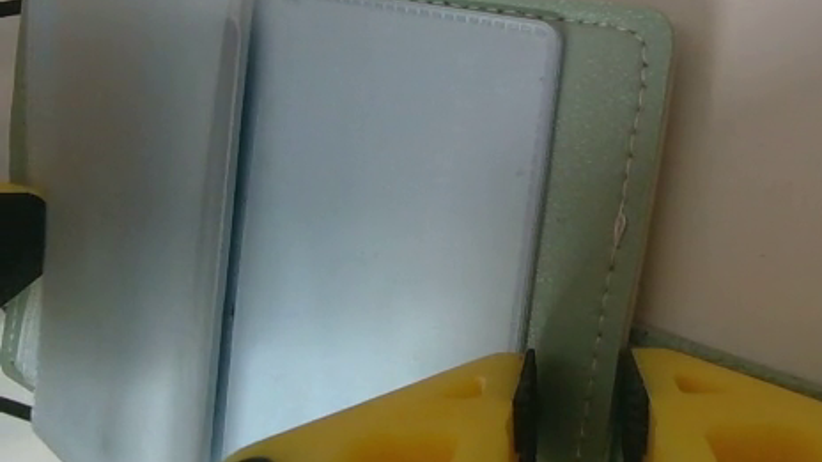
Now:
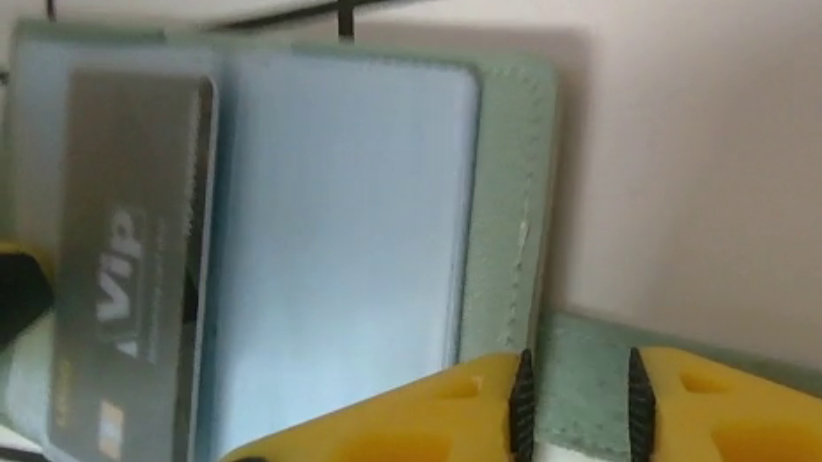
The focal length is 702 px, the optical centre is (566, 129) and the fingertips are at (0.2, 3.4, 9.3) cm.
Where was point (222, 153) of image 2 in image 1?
[247, 105]
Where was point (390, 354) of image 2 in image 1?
[439, 355]
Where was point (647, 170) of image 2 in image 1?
[784, 158]
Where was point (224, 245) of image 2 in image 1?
[245, 212]
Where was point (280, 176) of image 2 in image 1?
[316, 136]
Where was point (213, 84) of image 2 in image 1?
[237, 23]
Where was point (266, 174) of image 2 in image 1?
[300, 132]
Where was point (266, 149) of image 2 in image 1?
[303, 102]
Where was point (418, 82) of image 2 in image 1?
[484, 33]
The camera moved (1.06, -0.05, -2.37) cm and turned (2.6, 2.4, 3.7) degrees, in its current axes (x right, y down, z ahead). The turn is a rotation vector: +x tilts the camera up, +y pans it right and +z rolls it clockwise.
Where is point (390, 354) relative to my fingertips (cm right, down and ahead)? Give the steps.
Match in image 1: (439, 355)
Lens distortion: small
Corrected for the turn = (439, 355) rotated by (-2.6, -2.4, -3.7) degrees = (422, 402)
Shift in y = 402 - 354 = 48 px
Pixels from centre = 402 - 129 = 273 px
Depth = (focal length × move down - pixels from centre × move ahead) / shift = (702 × (-0.05) - 273 × (-2.37)) / 48 = (-35.1 - (-647.01)) / 48 = 611.91 / 48 = 12.7 cm
Right of the camera = (x - centre x) × depth / focal length = (390 - 566) × 12.7 / 702 = -3.2 cm
Down from the camera = (y - centre y) × depth / focal length = (354 - 129) × 12.7 / 702 = 4.1 cm
Offset = (right, down, depth) - fingertips = (-3.2, 4.1, 12.7) - (0.2, 3.4, 9.3) = (-3.4, 0.7, 3.4) cm
Would closing now pinch that exact spot? no
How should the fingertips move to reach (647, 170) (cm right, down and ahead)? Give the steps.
Match in image 1: (784, 158)
Lens distortion: small
Corrected for the turn = (784, 158) rotated by (-2.6, -2.4, -3.7) degrees = (755, 176)
Shift in x = 755 - 647 = 108 px
Pixels from centre = 755 - 566 = 189 px
Depth = (focal length × move right - pixels from centre × move ahead) / shift = (702 × 1.06 - 189 × (-2.37)) / 108 = (744.12 - (-447.93)) / 108 = 1192.05 / 108 = 11.0 cm
Right of the camera = (x - centre x) × depth / focal length = (647 - 566) × 11.0 / 702 = 1.3 cm
Down from the camera = (y - centre y) × depth / focal length = (170 - 129) × 11.0 / 702 = 0.6 cm
Offset = (right, down, depth) - fingertips = (1.3, 0.6, 11.0) - (0.2, 3.4, 9.3) = (1.1, -2.8, 1.7) cm
Would closing now pinch that exact spot? no
